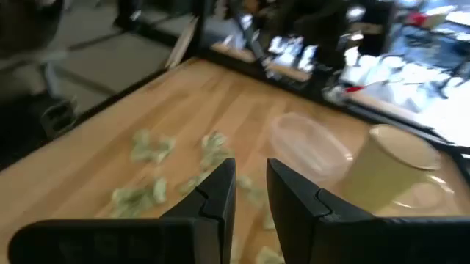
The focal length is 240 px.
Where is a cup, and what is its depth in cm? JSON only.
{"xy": [397, 160], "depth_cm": 31.7}
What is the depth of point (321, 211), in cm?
6.3
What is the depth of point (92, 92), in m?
0.47
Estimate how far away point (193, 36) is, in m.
0.67
